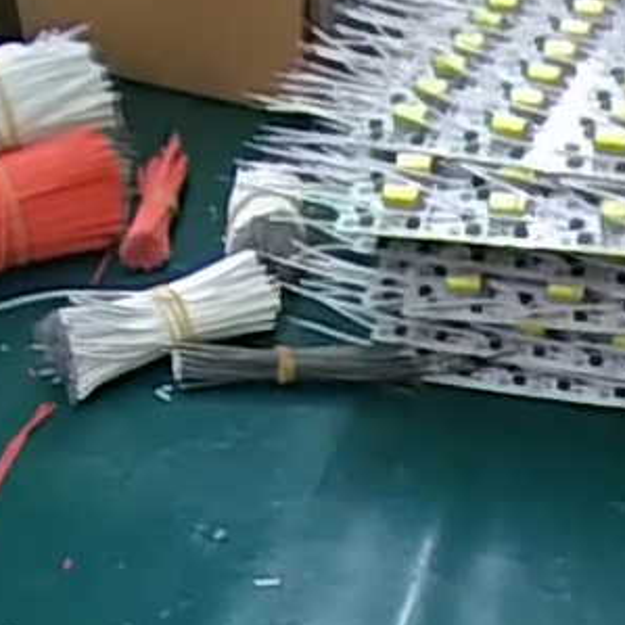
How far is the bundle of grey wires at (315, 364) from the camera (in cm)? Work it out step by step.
Edges: (171, 366), (460, 366)
Real span ≈ 10.7 cm
Span in the image = 460 − 171 = 289 px
Focal length ≈ 1250 px
Depth = focal length × real span / span in the image = 1250 × 10.7 / 289 = 46.3 cm
